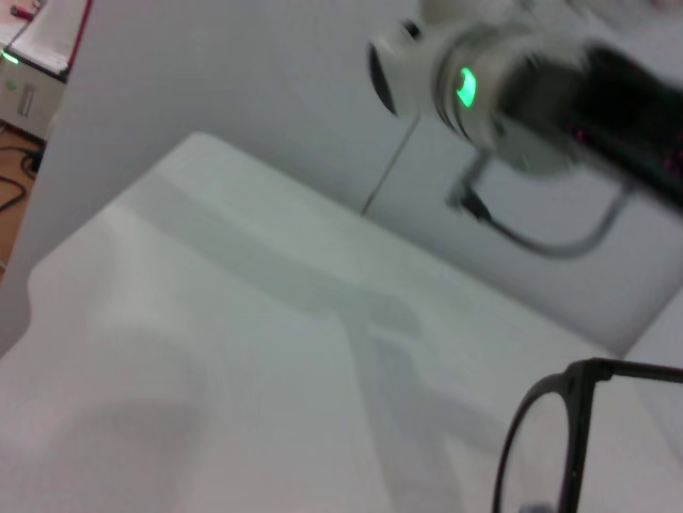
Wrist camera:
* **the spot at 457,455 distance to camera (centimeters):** 47
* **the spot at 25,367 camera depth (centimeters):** 33
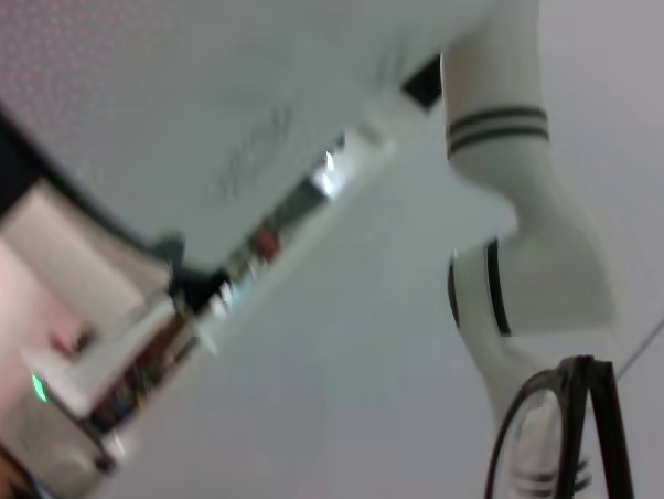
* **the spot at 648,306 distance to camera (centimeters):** 78
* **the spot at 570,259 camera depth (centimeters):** 38
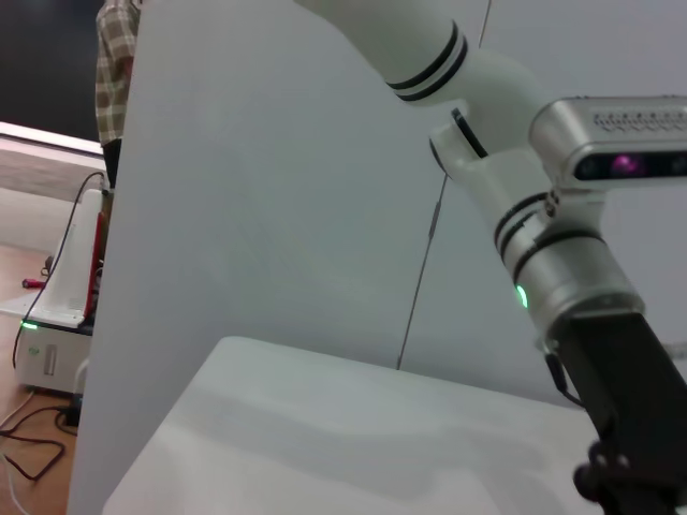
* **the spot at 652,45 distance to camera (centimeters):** 71
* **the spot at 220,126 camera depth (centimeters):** 73
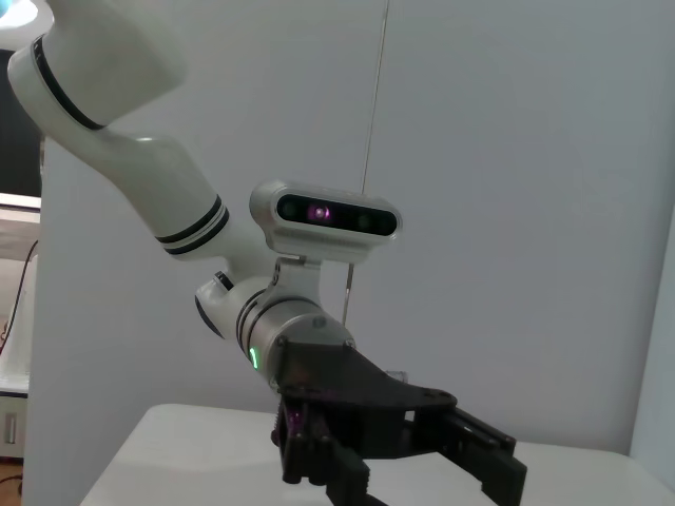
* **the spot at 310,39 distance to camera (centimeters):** 72
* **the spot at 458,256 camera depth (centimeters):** 76
